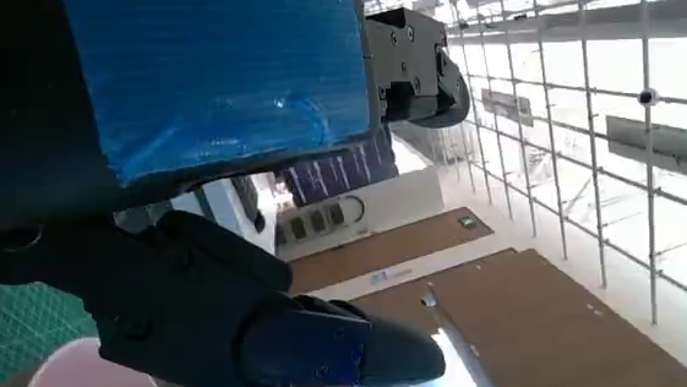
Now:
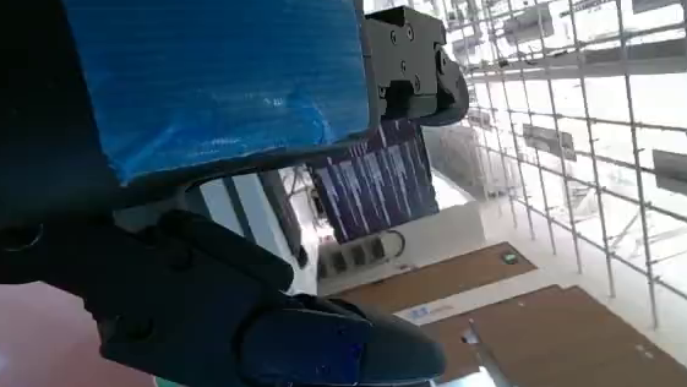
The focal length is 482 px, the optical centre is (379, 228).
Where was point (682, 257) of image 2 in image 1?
[631, 220]
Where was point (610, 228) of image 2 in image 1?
[564, 192]
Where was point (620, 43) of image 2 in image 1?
[578, 7]
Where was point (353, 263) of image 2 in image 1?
[312, 229]
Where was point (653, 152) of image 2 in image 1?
[606, 118]
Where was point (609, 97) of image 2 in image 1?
[566, 62]
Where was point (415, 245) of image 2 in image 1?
[375, 210]
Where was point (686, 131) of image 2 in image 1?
[638, 97]
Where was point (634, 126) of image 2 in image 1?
[589, 92]
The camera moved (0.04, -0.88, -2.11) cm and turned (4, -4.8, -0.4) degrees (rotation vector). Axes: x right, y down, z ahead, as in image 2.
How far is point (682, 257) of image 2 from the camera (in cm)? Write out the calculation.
Match in image 1: (631, 220)
Lens distortion: small
Without the rotation = (631, 220) rotated by (-4, 4.8, 0.4) degrees = (685, 256)
Parallax in x = 685 - 682 = 3 px, too small to triangulate
Estimated depth: about 345.4 cm
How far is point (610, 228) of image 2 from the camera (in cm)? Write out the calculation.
Match in image 1: (564, 192)
Lens distortion: small
Without the rotation = (564, 192) rotated by (-4, 4.8, 0.4) degrees = (612, 227)
Parallax in x = 612 - 610 = 2 px, too small to triangulate
Estimated depth: about 422.5 cm
